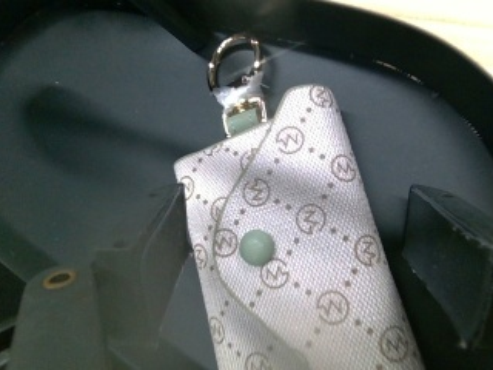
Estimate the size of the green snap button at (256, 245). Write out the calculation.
Physical size ~ 1.0 cm
Edges: (256, 230), (256, 265)
Size in the image = 265 - 230 = 35 px
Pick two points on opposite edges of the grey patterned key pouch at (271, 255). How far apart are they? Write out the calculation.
Physical size ~ 5.2 cm
Edges: (200, 279), (372, 222)
Size in the image = sqrt((372 - 200)**2 + (279 - 222)**2) = 181 px
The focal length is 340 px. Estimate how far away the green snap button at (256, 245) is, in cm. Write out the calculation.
Distance = focal length * physical size / size in the image = 340 * 1.0 / 35 = 9.7 cm
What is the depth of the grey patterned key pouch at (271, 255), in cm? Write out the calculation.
Distance = focal length * physical size / size in the image = 340 * 5.2 / 181 = 9.8 cm
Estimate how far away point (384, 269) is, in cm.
9.4
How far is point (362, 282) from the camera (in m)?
0.09
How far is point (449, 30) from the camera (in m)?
0.12
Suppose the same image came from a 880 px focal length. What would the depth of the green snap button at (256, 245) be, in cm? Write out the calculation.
Distance = focal length * physical size / size in the image = 880 * 1.0 / 35 = 25.1 cm
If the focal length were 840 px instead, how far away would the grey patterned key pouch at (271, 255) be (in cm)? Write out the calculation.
Distance = focal length * physical size / size in the image = 840 * 5.2 / 181 = 24.1 cm
